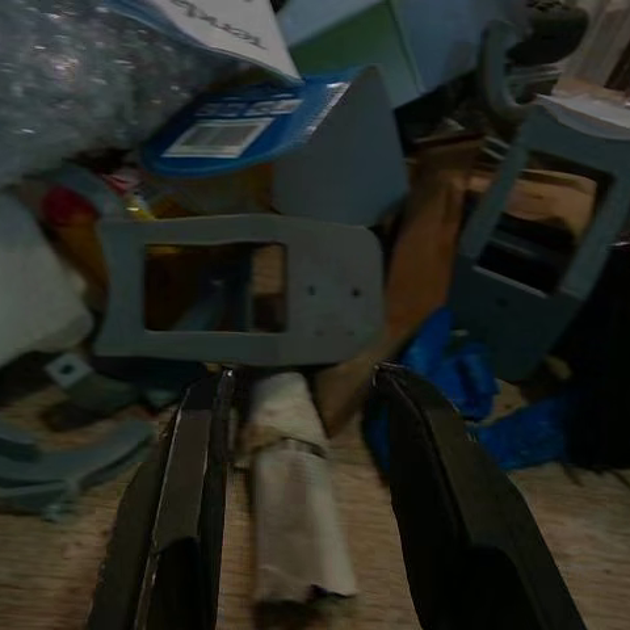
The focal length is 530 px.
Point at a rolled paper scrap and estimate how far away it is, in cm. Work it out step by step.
Location: (290, 487)
Edge pixels: (274, 375), (306, 601)
Size in the image = √((306 − 274)² + (601 − 375)²) = 228 px
Physical size ≈ 6.6 cm
Distance from the camera = focal length × physical size / size in the image = 530 × 6.6 / 228 = 15.3 cm
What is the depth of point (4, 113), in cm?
13.9
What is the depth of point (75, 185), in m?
0.162
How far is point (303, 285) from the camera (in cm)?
16.5
